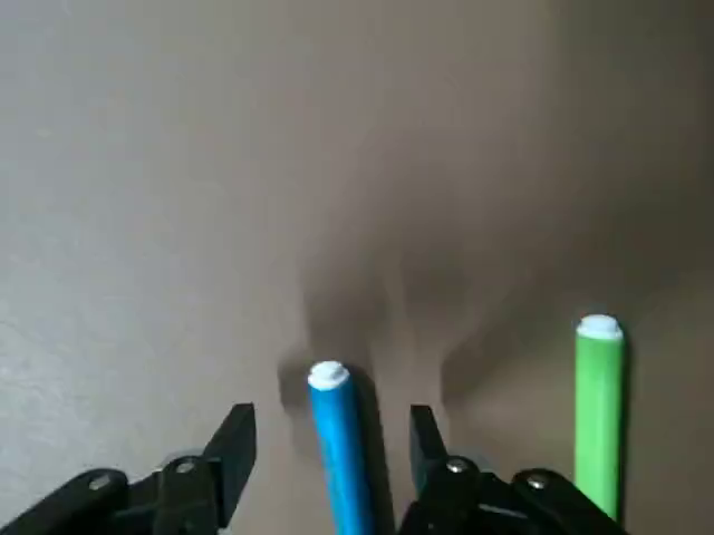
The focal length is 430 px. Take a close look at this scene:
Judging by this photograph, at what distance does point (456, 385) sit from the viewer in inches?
6.58

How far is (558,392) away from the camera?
0.169m

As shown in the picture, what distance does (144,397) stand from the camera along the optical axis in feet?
0.542

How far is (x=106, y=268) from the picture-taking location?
6.14 inches

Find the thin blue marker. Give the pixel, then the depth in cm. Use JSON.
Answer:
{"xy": [338, 446], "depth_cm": 16.1}

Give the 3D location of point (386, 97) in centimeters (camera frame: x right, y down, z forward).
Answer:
(1.0, -5.9, 14.8)

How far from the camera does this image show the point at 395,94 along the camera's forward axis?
0.485 ft

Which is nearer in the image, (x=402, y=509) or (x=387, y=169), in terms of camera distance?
(x=387, y=169)

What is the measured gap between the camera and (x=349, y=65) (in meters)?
0.146

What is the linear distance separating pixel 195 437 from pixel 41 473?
63 millimetres

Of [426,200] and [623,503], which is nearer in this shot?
[426,200]

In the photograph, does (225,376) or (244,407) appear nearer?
(244,407)

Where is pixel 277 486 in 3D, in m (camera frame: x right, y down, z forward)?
(-0.033, 0.088, 0.173)

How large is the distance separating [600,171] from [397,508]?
0.503ft

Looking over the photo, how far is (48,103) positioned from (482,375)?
0.600ft

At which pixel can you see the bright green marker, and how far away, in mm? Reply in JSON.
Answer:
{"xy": [599, 390], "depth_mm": 161}

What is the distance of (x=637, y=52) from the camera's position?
0.147 meters

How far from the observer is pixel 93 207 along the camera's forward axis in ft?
0.499

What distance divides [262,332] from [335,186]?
2.38 inches
